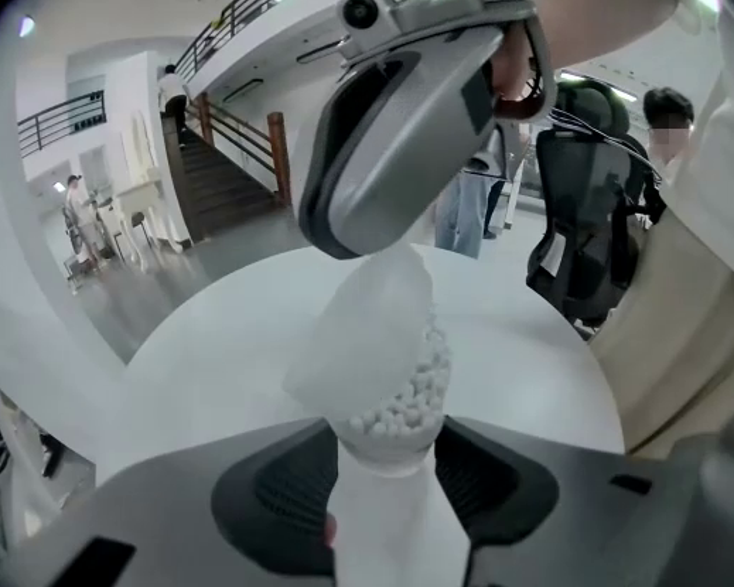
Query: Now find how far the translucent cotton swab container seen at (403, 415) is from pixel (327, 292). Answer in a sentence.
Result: Taking depth into account, pixel (327, 292) and the translucent cotton swab container seen at (403, 415) are 224 mm apart.
